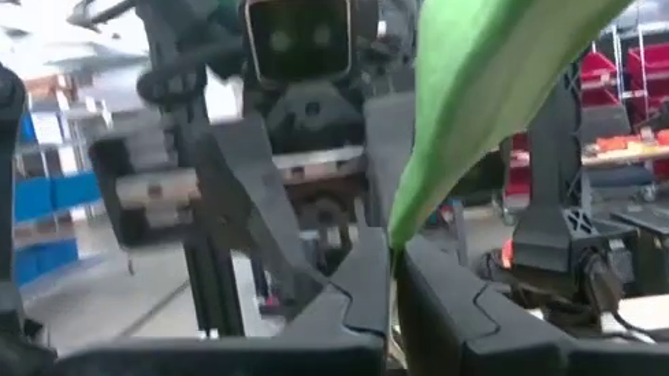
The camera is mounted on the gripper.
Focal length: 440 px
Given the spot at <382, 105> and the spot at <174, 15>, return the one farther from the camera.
the spot at <174, 15>
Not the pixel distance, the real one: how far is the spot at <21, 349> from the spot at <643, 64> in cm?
485.3 cm
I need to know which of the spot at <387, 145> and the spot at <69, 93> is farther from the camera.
the spot at <69, 93>
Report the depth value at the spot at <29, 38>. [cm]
378.1 cm
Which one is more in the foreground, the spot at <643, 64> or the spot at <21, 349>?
the spot at <21, 349>
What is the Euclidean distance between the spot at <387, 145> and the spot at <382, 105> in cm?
2.0 cm
